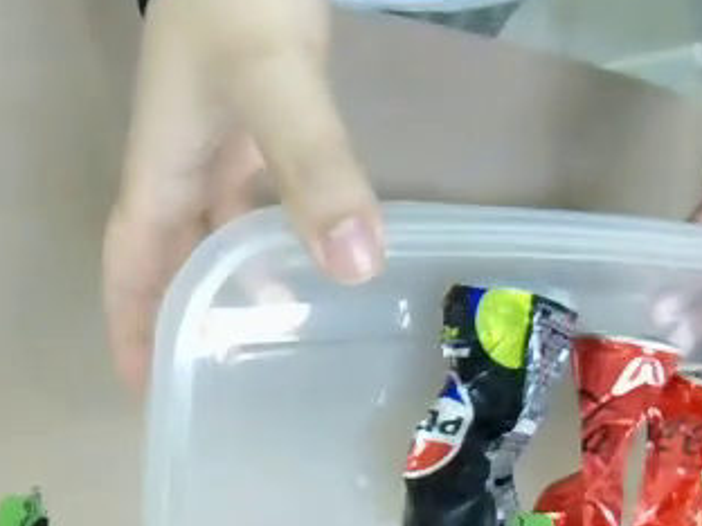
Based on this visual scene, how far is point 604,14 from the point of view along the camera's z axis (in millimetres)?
1577

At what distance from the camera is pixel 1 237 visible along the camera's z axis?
369 millimetres

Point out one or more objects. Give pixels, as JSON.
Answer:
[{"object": "basket", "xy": [172, 425]}, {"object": "cans", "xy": [622, 450]}]

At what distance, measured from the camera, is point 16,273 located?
0.372m

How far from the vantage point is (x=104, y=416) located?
390 mm

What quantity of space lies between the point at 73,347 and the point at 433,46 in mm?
272

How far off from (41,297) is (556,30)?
1.350m

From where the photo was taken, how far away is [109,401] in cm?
39.1

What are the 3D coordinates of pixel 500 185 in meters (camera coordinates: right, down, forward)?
(0.094, -0.048, 0.502)

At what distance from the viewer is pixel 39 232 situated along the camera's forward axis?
0.377 m

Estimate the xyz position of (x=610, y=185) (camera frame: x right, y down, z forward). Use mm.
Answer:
(181, -55, 548)

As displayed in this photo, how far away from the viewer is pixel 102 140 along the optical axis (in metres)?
0.392

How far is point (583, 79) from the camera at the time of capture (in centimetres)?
53.8
